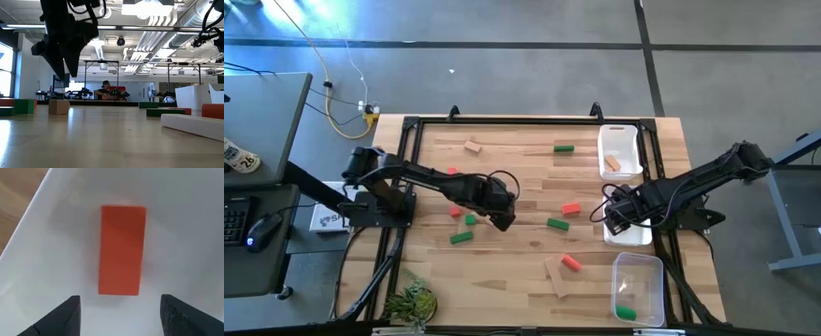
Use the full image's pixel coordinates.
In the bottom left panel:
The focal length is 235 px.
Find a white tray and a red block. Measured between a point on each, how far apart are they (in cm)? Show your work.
White tray: at (212, 228), depth ≈ 16.9 cm
Red block: at (121, 250), depth ≈ 15.7 cm
Offset across the image ≈ 6.8 cm
Depth offset = 16.9 - 15.7 = 1.2 cm
Distance = sqrt(offset across the image^2 + depth offset^2) = sqrt(6.8^2 + 1.2^2) = 6.9 cm
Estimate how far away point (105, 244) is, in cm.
15.5
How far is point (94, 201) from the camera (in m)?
0.163
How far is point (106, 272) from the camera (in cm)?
16.1
